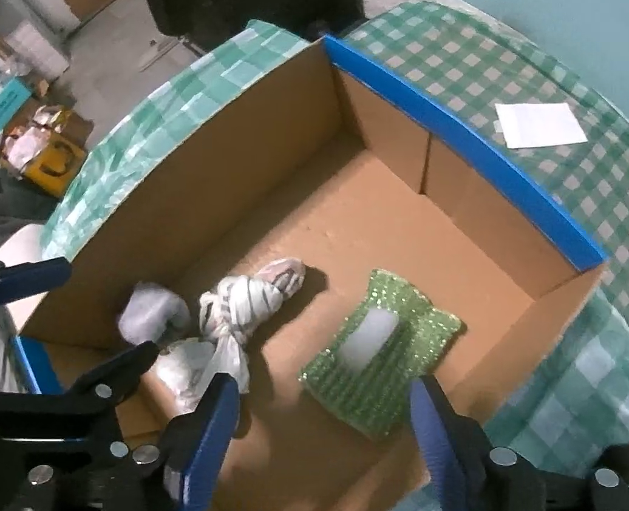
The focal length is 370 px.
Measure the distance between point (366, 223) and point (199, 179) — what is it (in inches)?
5.14

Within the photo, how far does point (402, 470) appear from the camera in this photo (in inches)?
6.60

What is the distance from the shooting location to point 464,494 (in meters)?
0.063

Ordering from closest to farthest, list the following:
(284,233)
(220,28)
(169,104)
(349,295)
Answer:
(349,295), (284,233), (169,104), (220,28)

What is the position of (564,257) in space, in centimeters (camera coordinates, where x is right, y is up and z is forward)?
(13.7, 0.2, 17.3)

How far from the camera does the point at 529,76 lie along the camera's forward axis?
680 mm

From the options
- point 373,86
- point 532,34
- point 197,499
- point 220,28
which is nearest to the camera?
point 197,499

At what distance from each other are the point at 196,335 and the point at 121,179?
0.193 meters

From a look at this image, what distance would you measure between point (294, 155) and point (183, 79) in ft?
0.649

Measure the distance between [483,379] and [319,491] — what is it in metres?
0.146

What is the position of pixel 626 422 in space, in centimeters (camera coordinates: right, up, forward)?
(25.3, -12.8, 20.1)

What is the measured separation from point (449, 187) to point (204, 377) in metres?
0.215

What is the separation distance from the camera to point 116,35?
1674 mm

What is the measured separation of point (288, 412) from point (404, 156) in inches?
8.19

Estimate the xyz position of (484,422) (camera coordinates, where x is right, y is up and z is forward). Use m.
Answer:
(0.072, -0.069, 0.135)

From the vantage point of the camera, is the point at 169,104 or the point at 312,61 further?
the point at 169,104

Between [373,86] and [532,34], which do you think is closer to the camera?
[373,86]

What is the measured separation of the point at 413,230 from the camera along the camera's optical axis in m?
0.283

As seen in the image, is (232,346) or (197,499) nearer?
(197,499)

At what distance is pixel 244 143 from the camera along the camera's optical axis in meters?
0.253

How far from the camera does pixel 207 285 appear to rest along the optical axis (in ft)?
0.986

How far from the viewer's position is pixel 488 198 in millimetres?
211

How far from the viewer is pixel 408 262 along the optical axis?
0.908 ft
